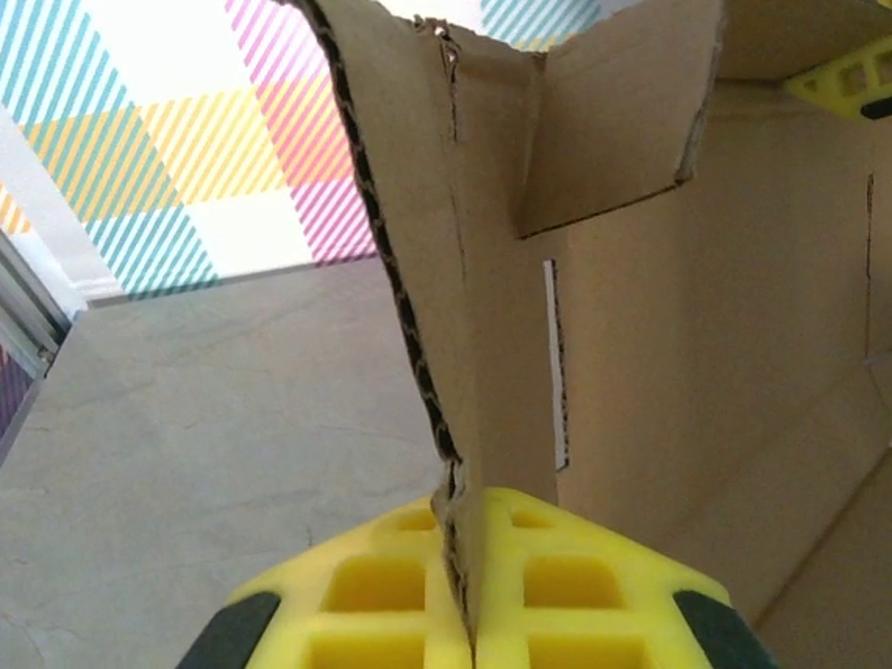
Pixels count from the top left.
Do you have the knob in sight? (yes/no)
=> No
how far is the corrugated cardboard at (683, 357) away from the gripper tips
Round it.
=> 11cm
